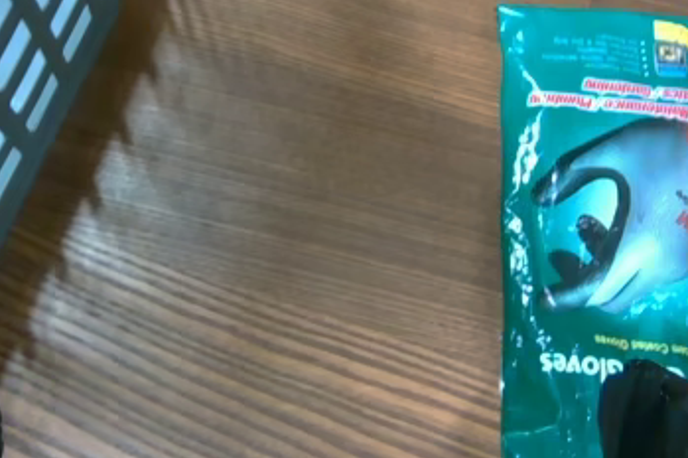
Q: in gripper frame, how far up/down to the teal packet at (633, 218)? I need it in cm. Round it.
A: 8 down
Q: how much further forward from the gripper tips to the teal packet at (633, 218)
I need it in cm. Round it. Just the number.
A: 19
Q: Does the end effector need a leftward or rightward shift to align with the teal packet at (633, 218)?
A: right
